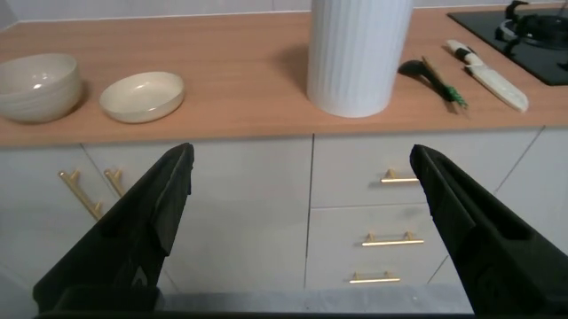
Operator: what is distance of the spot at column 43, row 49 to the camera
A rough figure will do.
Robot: roughly 62 centimeters
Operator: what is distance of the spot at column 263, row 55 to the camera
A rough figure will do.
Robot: roughly 58 centimeters
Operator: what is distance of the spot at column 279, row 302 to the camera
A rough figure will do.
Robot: roughly 93 centimeters
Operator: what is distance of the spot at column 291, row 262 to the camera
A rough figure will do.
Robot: roughly 76 centimeters
